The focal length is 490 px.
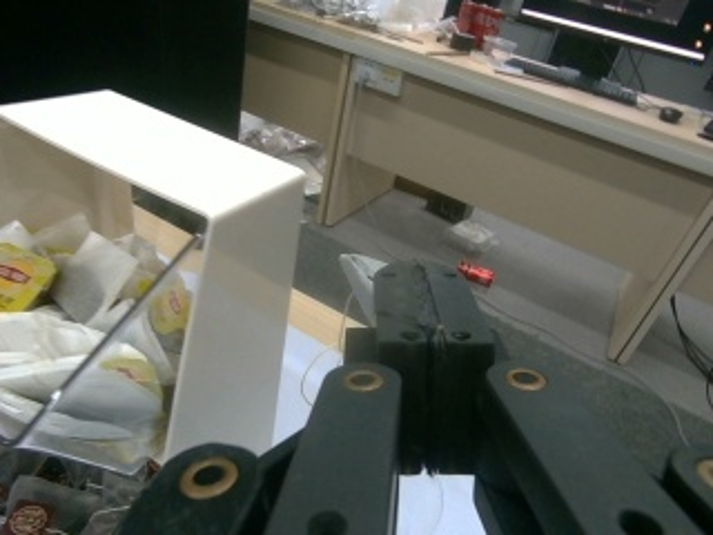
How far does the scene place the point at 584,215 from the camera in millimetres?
1442

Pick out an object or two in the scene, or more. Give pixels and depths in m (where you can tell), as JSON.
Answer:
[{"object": "yellow-tagged tea bag", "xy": [5, 277], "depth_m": 0.217}, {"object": "small white tea bag", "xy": [362, 275]}]

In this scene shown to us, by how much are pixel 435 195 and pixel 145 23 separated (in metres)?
1.381

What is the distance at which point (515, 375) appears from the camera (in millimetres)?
72

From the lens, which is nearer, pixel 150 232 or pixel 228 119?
pixel 150 232

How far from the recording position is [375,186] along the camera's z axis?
6.994 ft

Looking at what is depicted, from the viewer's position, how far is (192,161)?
217mm

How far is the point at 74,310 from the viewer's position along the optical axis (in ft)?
0.766

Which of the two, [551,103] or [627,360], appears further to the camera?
[627,360]

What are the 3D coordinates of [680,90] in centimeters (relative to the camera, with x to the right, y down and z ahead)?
(168.5, -92.1, 245.2)

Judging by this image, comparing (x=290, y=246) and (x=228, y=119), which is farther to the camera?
(x=228, y=119)

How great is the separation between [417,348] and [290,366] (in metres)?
0.398

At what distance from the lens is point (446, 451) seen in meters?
0.081

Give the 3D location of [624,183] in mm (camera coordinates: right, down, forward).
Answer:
(761, -237, 1346)

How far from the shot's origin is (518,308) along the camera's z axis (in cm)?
173.5

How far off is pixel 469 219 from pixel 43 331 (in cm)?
211.9

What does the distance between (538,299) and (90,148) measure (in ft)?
5.871

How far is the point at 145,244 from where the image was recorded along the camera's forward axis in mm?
272
